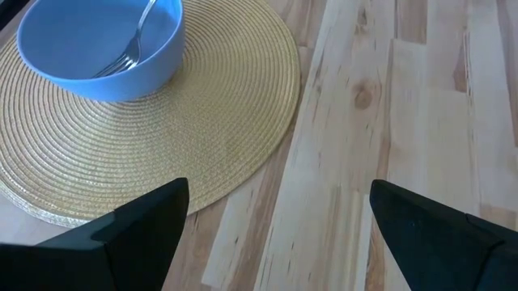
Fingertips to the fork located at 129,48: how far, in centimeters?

About 29.0 cm from the fork located at 129,48.

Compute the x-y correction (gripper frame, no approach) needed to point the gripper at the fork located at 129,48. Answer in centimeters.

You'd move 16.5 cm to the left and 6.1 cm up.

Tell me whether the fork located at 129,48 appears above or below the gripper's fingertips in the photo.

In the photo, the fork located at 129,48 is above the gripper's fingertips.

